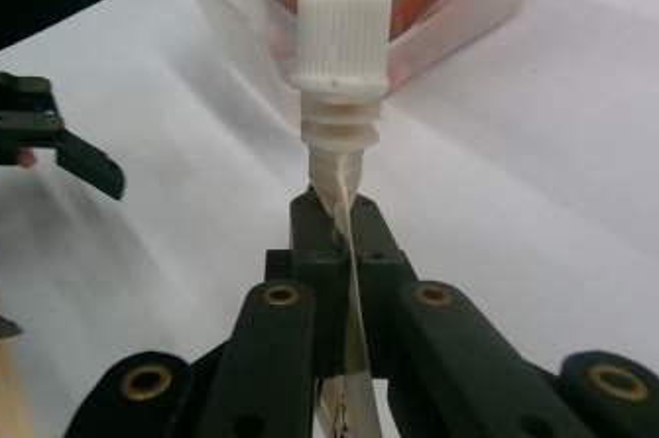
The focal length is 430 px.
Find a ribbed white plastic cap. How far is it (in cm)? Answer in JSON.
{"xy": [343, 18], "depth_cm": 8.6}
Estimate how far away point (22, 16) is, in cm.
77.9
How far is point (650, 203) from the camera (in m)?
0.228
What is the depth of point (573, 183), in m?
0.242
